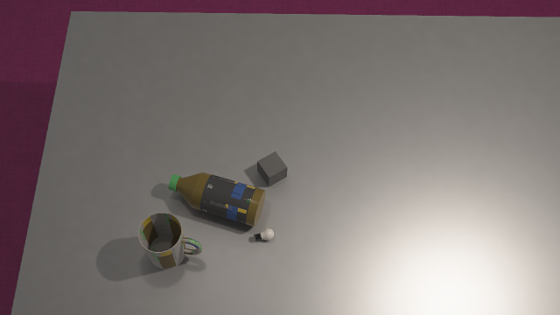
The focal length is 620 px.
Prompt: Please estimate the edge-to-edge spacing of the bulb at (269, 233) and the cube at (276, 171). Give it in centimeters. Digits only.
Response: 8.8

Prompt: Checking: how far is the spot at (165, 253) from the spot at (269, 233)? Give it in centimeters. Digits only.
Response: 19.1

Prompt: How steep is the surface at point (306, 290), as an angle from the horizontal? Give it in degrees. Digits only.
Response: 0

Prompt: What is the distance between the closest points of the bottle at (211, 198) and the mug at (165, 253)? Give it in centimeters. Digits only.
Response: 5.0

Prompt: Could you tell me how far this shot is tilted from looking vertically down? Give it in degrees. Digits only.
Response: 28

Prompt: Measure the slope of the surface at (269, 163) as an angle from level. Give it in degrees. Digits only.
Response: 0

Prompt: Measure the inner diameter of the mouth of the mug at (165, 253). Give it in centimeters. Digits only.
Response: 6.9

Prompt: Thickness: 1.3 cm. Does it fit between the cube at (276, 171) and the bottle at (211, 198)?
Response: Yes

